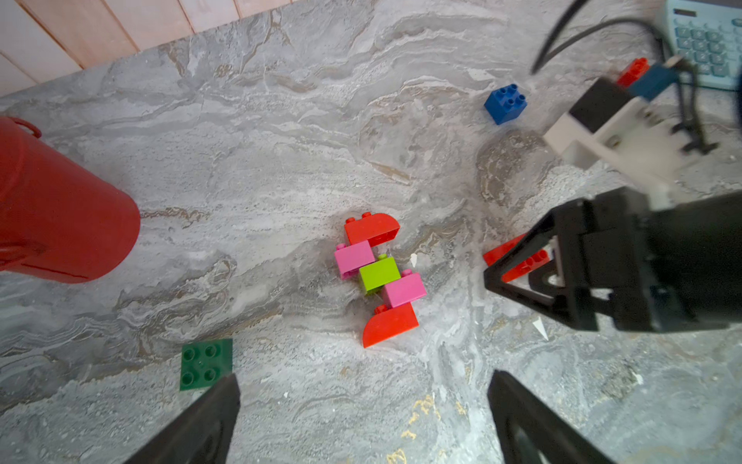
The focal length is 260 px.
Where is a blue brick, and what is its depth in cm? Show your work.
Pixel: (506, 102)
Opposite edges: (496, 89), (515, 118)
Span in the image = sqrt((515 - 496)^2 + (118 - 89)^2) = 35 px
Physical span ≈ 3.9 cm
Depth = focal length * physical span / span in the image = 260 * 3.9 / 35 = 29.0 cm
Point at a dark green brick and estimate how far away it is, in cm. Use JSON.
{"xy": [206, 363], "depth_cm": 20.1}
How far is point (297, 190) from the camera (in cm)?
27.4
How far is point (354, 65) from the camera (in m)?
0.332
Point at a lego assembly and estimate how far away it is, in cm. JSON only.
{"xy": [378, 277], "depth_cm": 21.9}
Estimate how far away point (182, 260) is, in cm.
24.6
